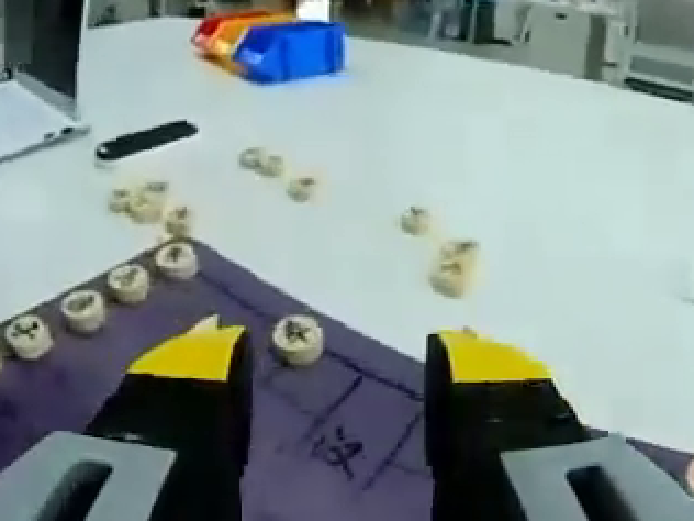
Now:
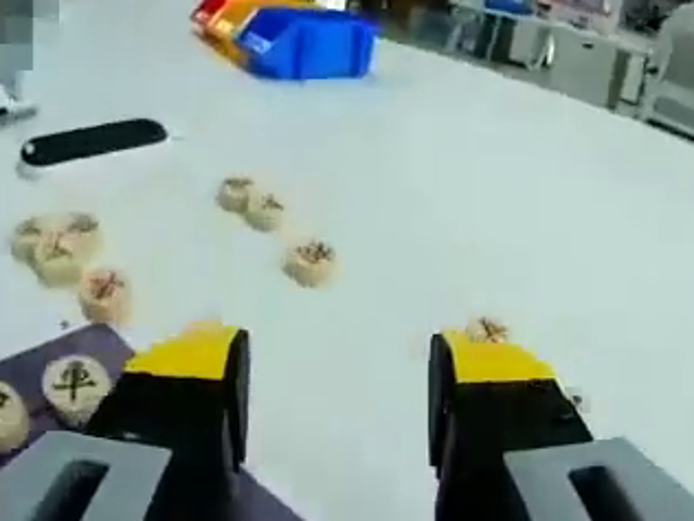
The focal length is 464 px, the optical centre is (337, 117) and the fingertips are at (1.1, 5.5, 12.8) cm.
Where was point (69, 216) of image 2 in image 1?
[145, 183]
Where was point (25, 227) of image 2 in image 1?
[116, 193]
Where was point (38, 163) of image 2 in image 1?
[110, 158]
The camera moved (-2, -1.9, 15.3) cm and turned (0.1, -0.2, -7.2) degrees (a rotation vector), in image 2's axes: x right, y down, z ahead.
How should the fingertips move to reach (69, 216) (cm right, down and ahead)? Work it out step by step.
Match in image 1: (145, 183)
Lens distortion: too large to triangulate
Estimated depth ≈ 22.7 cm
Right of the camera ≈ -15.3 cm
Down from the camera ≈ 5.6 cm
Offset = (right, down, depth) − fingertips = (-15.3, 5.6, 22.7) − (1.1, 5.5, 12.8) = (-16.4, 0.1, 9.9) cm
If I closed now, would that point be between the fingertips? no
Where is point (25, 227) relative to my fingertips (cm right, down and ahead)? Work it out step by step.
Match in image 1: (116, 193)
Lens distortion: too large to triangulate
Estimated depth ≈ 20.8 cm
Right of the camera ≈ -17.2 cm
Down from the camera ≈ 6.1 cm
Offset = (right, down, depth) − fingertips = (-17.2, 6.1, 20.8) − (1.1, 5.5, 12.8) = (-18.3, 0.6, 8.0) cm
If I closed now, would that point be between the fingertips? no
